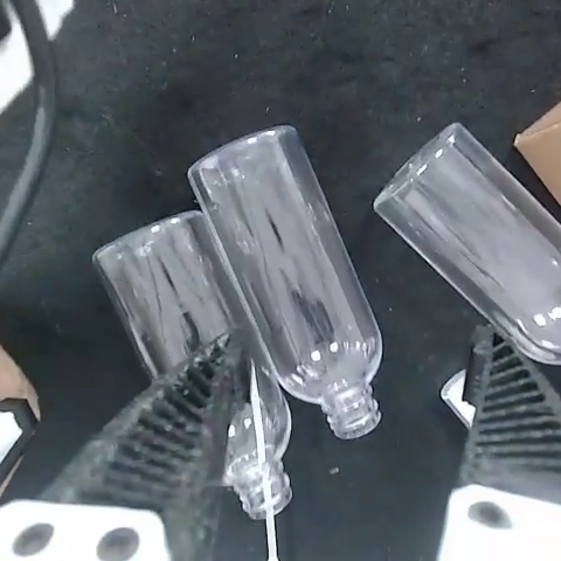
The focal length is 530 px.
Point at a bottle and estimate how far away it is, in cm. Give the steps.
Pixel: (454, 203)
Edges: (478, 310), (560, 227)
Apparent size = sqrt((560 - 478)**2 + (310 - 227)**2) = 117 px
Actual size ~ 4.2 cm
Depth = focal length * actual size / apparent size = 530 * 4.2 / 117 = 19.0 cm
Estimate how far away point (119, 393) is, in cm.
21.2
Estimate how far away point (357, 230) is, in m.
0.214
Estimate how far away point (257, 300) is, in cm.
18.1
